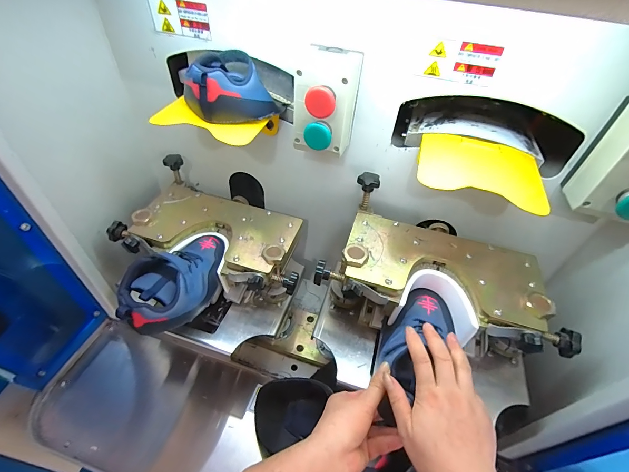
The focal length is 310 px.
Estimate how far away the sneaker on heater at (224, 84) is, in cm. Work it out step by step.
Endpoints: (188, 106), (283, 107)
Real span ≈ 13.4 cm
Span in pixels = √((283 - 188)² + (107 - 106)²) = 95 px
Depth = focal length · real span / span in pixels = 310 · 13.4 / 95 = 43.7 cm
